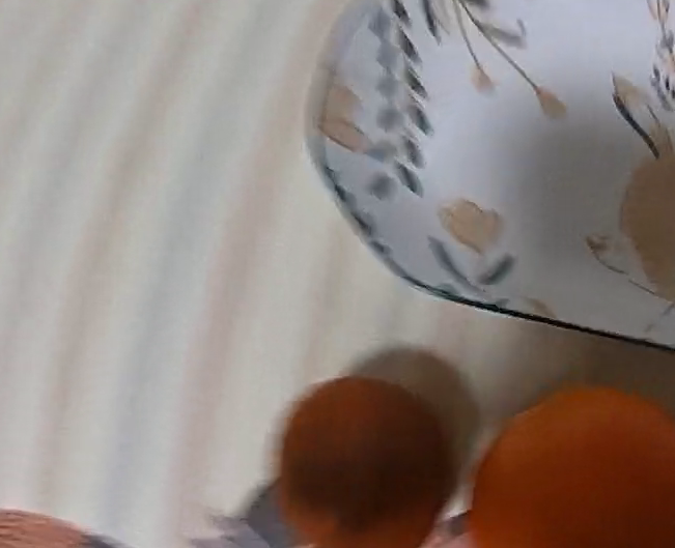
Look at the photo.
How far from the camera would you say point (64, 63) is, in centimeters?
24.5 centimeters
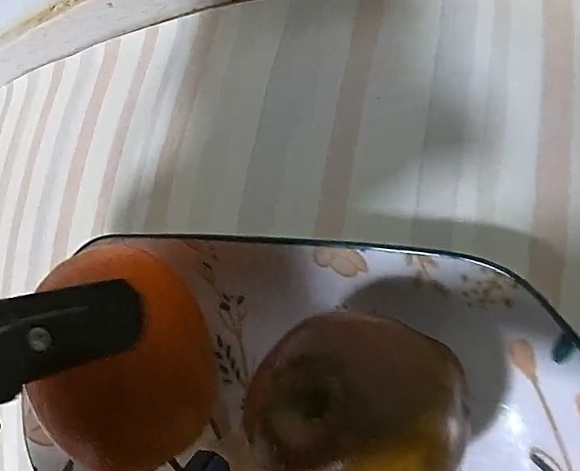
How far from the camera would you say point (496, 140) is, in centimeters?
17.1 centimeters
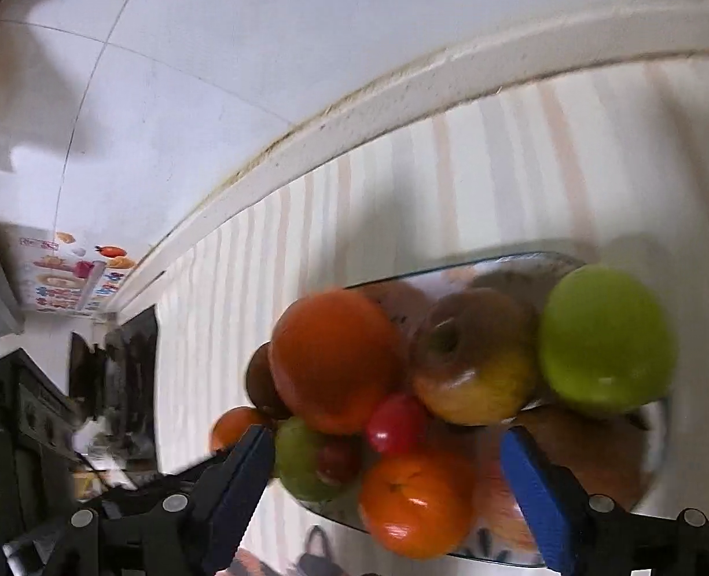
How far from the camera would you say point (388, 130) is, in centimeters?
27.6 centimeters
